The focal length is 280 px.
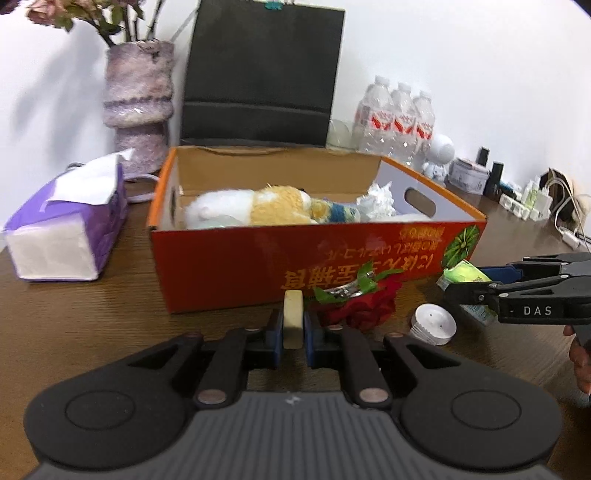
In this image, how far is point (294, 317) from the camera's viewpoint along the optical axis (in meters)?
0.13

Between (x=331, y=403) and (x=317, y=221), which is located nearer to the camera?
(x=331, y=403)

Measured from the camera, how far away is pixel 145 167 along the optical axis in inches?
16.51

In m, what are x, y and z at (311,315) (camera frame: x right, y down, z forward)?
(0.008, 0.031, 0.124)

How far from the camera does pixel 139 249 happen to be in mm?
248

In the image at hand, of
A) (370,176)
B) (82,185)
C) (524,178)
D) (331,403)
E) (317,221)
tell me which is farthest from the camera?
(524,178)

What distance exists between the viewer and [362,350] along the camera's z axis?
0.08 metres

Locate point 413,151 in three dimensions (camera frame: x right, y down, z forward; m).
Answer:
(0.289, -0.234, 0.593)

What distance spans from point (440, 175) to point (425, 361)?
2.271 feet

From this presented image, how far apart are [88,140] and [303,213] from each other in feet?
1.77

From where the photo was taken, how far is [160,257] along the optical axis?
0.510ft

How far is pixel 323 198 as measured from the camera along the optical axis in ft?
1.36

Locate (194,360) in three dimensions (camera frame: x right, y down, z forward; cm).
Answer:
(-3.2, 3.6, 7.9)

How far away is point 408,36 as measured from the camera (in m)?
0.47

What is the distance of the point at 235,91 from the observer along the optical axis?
1.289ft

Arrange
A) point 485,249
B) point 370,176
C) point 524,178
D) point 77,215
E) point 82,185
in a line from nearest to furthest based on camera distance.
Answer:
1. point 77,215
2. point 82,185
3. point 485,249
4. point 370,176
5. point 524,178

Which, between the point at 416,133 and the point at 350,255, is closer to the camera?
the point at 350,255

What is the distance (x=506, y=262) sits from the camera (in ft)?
1.08

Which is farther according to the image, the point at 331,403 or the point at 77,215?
the point at 77,215

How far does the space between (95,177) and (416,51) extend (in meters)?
0.69

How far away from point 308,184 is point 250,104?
0.17m

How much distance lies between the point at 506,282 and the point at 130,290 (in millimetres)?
336

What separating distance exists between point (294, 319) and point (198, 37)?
44.5 centimetres
